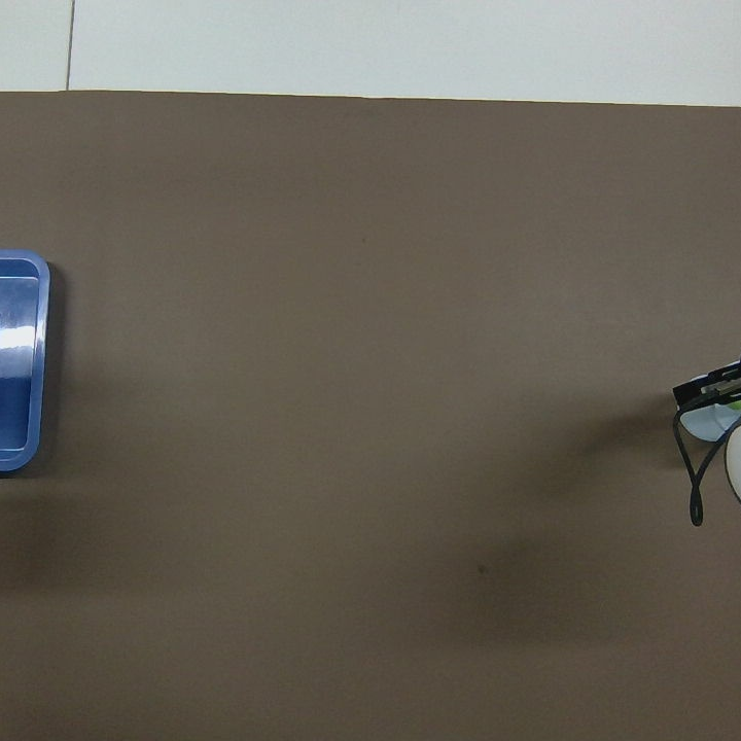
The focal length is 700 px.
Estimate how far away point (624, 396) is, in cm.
88.5
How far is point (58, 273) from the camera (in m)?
0.89
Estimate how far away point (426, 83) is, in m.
0.94
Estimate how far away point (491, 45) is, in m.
0.95
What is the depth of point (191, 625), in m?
0.83
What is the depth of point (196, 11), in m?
0.95
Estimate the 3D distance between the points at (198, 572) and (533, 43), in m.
0.81
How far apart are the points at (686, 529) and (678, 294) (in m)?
0.29
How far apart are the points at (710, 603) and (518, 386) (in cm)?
34.6
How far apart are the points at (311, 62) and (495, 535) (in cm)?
65.9
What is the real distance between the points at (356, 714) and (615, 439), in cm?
45.5
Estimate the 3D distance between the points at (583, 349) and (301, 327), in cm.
35.7
